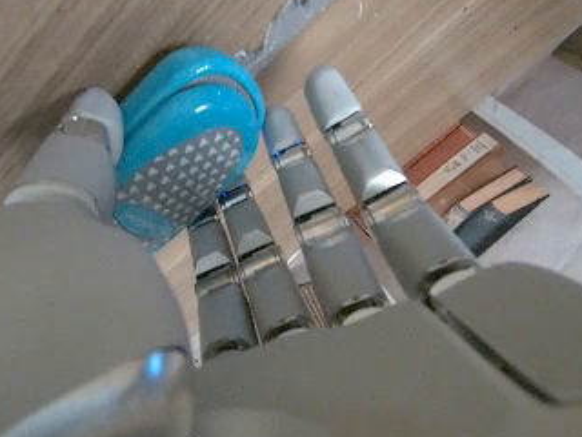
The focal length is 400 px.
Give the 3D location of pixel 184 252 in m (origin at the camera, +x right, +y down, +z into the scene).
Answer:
(-0.073, 0.021, 0.264)

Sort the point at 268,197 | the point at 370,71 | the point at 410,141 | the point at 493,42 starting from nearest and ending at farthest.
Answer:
the point at 370,71
the point at 268,197
the point at 493,42
the point at 410,141

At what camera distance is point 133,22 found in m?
0.12

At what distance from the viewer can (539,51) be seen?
0.39 meters

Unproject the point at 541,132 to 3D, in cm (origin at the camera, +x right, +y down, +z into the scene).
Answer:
(19.8, -6.5, 38.6)

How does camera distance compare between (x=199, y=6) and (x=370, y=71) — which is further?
(x=370, y=71)

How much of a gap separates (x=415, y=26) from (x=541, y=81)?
0.719ft

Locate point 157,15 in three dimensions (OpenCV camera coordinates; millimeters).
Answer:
(-43, -59, 124)

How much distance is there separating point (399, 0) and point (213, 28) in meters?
0.10

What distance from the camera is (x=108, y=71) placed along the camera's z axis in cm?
12.6

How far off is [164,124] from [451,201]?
1.044 feet

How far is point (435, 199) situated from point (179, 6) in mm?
310

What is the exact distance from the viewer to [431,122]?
0.37m

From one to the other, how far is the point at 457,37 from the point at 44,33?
246 mm

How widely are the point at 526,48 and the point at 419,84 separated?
0.416 feet

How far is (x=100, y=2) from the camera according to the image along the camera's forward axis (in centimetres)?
10.8

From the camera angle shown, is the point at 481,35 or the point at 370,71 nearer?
the point at 370,71

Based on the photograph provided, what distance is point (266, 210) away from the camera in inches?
11.32

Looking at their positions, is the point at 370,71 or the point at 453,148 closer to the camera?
the point at 370,71

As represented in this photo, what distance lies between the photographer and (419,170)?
15.88 inches

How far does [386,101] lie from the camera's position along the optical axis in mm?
282

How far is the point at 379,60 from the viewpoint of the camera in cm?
23.7

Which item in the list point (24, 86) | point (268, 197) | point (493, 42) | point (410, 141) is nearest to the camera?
point (24, 86)
